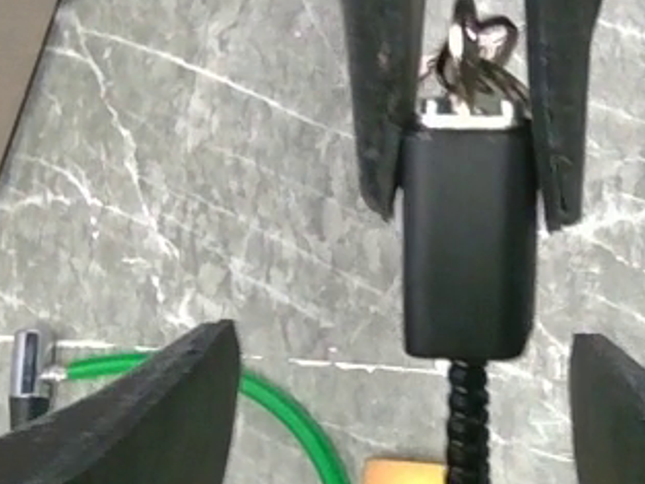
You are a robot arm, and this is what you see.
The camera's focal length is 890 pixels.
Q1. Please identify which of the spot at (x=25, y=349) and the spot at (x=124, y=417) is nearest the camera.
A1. The nearer to the camera, of the spot at (x=25, y=349) and the spot at (x=124, y=417), is the spot at (x=124, y=417).

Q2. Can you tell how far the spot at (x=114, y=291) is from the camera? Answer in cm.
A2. Along the camera's viewing axis, the spot at (x=114, y=291) is 56.1 cm out.

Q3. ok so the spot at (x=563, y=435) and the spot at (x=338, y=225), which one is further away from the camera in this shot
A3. Out of the spot at (x=563, y=435) and the spot at (x=338, y=225), the one further from the camera is the spot at (x=338, y=225).

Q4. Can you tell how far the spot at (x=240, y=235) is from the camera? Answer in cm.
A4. The camera sees the spot at (x=240, y=235) at a depth of 54.4 cm.

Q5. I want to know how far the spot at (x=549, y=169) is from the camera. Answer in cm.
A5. As far as I can tell, the spot at (x=549, y=169) is 11.2 cm from the camera.

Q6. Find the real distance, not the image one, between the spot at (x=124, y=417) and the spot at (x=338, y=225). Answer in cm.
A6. Between the spot at (x=124, y=417) and the spot at (x=338, y=225), the distance is 42.4 cm.

